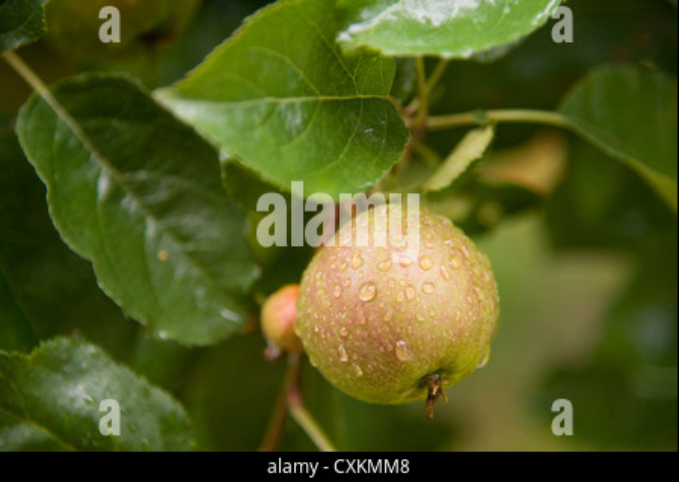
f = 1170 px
<question>Need the large green leaf located at (141,206)'s length. Measure in centimeters.</question>
<answer>about 7.7 centimetres</answer>
<question>Estimate the green apple located at (397,308)'s real width, not how big it looks in the image. Measure in centimeters.</question>
<answer>about 4.5 centimetres</answer>
<question>For a two-finger grasp, how wide is the large green leaf located at (141,206)? Measure in centimeters.</question>
<answer>about 4.3 centimetres</answer>
<question>What's the depth to the large green leaf located at (141,206)? Measure in centimeters.</question>
<answer>about 29.7 centimetres</answer>
